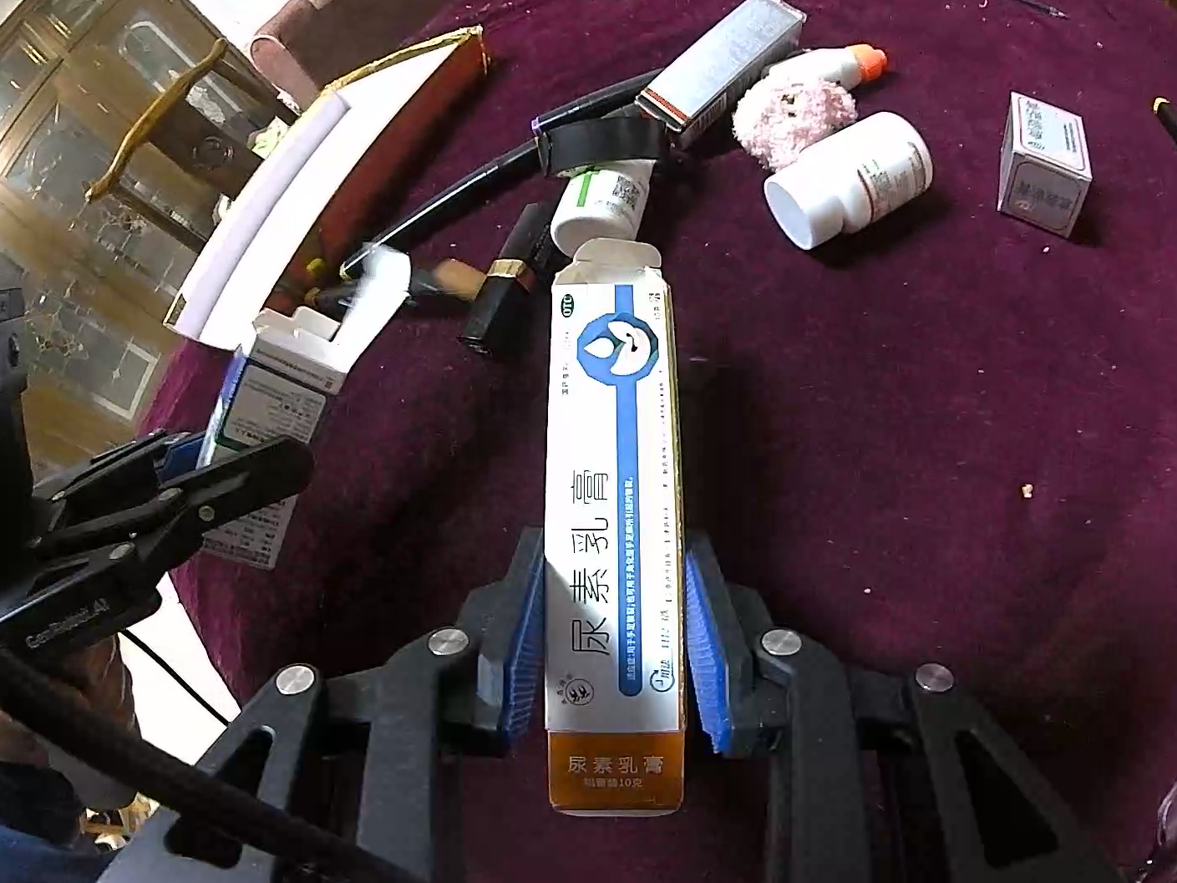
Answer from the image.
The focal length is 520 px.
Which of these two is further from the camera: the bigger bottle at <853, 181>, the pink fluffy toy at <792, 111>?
pink fluffy toy
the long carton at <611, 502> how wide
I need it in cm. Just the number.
3.0
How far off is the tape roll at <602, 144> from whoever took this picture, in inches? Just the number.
7.2
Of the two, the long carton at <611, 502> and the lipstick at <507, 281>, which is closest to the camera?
long carton
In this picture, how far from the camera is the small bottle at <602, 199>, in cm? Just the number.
18.3
